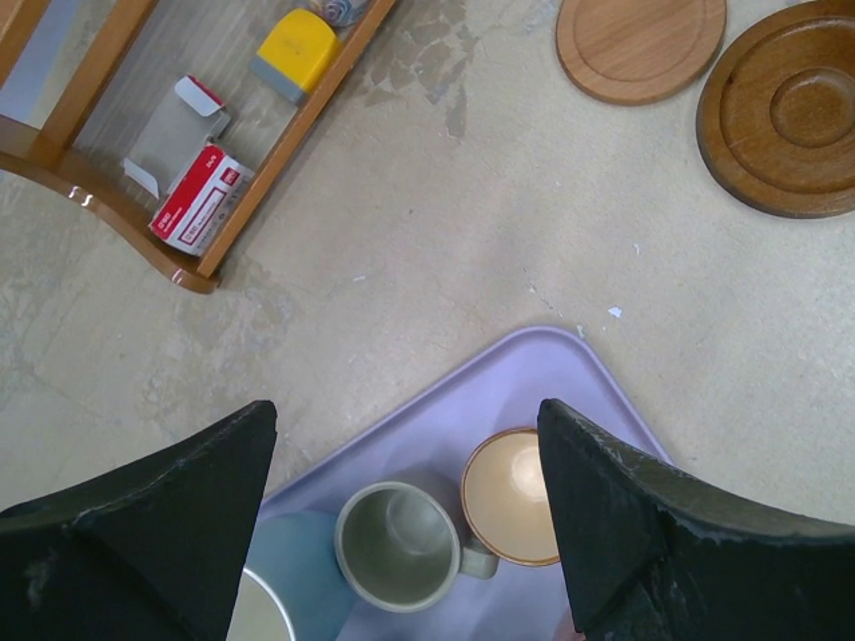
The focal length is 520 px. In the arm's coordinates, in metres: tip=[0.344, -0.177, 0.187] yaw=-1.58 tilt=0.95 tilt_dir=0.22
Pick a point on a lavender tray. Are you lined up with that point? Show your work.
Lavender tray: pixel (494, 394)
Going straight down, the gripper lands at: (501, 389)
Error right in the picture ≈ -0.004 m
Error up in the picture ≈ -0.003 m
Picture right, in the arm's axes = (cos(yaw), sin(yaw)) = (cos(-1.58), sin(-1.58)) = (-0.009, -1.000)
Picture up, in the arm's axes = (-sin(yaw), cos(yaw)) = (1.000, -0.009)
Move = error right × picture right + error up × picture up = -0.004 × (-0.009, -1.000) + (-0.003) × (1.000, -0.009) = (-0.003, 0.004) m
Goal = tip + move = (0.344, -0.177) + (-0.003, 0.004) = (0.341, -0.173) m
Length of the move = √((-0.003)² + 0.004²) = 0.005 m
Lined up (within 0.02 m)? 0.005 < 0.02, so yes
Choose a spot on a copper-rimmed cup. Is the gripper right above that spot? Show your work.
Copper-rimmed cup: pixel (502, 488)
Going straight down, the gripper lands at: (501, 389)
Error right in the picture ≈ 0.007 m
Error up in the picture ≈ -0.047 m
Picture right, in the arm's axes = (cos(yaw), sin(yaw)) = (cos(-1.58), sin(-1.58)) = (-0.009, -1.000)
Picture up, in the arm's axes = (-sin(yaw), cos(yaw)) = (1.000, -0.009)
Move = error right × picture right + error up × picture up = 0.007 × (-0.009, -1.000) + (-0.047) × (1.000, -0.009) = (-0.047, -0.007) m
Goal = tip + move = (0.344, -0.177) + (-0.047, -0.007) = (0.297, -0.184) m
Length of the move = √((-0.047)² + (-0.007)²) = 0.048 m
Lined up (within 0.02 m)? 0.048 ≥ 0.02, so no
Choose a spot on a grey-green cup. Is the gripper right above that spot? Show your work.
Grey-green cup: pixel (405, 541)
Going straight down, the gripper lands at: (501, 389)
Error right in the picture ≈ -0.057 m
Error up in the picture ≈ -0.092 m
Picture right, in the arm's axes = (cos(yaw), sin(yaw)) = (cos(-1.58), sin(-1.58)) = (-0.009, -1.000)
Picture up, in the arm's axes = (-sin(yaw), cos(yaw)) = (1.000, -0.009)
Move = error right × picture right + error up × picture up = -0.057 × (-0.009, -1.000) + (-0.092) × (1.000, -0.009) = (-0.091, 0.058) m
Goal = tip + move = (0.344, -0.177) + (-0.091, 0.058) = (0.253, -0.119) m
Length of the move = √((-0.091)² + 0.058²) = 0.108 m
Lined up (within 0.02 m)? 0.108 ≥ 0.02, so no
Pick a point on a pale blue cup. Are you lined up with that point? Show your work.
Pale blue cup: pixel (291, 561)
Going straight down, the gripper lands at: (501, 389)
Error right in the picture ≈ -0.089 m
Error up in the picture ≈ -0.082 m
Picture right, in the arm's axes = (cos(yaw), sin(yaw)) = (cos(-1.58), sin(-1.58)) = (-0.009, -1.000)
Picture up, in the arm's axes = (-sin(yaw), cos(yaw)) = (1.000, -0.009)
Move = error right × picture right + error up × picture up = -0.089 × (-0.009, -1.000) + (-0.082) × (1.000, -0.009) = (-0.081, 0.090) m
Goal = tip + move = (0.344, -0.177) + (-0.081, 0.090) = (0.263, -0.087) m
Length of the move = √((-0.081)² + 0.090²) = 0.121 m
Lined up (within 0.02 m)? 0.121 ≥ 0.02, so no
